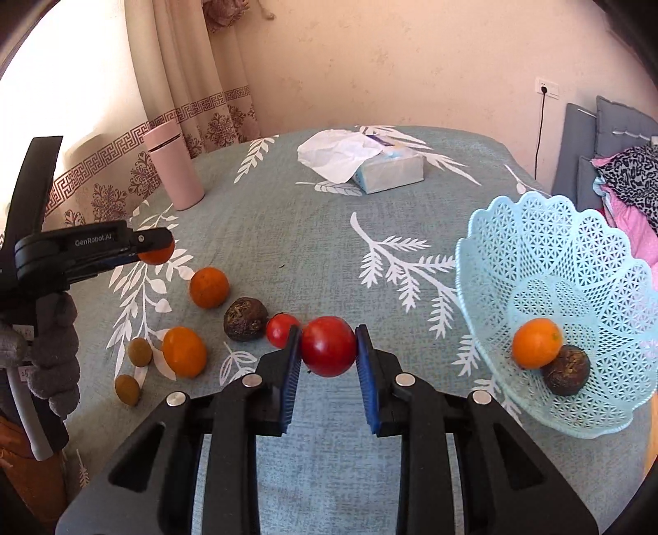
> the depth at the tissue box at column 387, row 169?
302 millimeters.
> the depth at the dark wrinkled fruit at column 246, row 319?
189 millimeters.
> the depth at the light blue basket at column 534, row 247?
185 millimeters.
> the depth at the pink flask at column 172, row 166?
347 millimeters.
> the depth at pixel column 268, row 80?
923 millimeters.
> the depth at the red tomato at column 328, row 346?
104 millimeters.
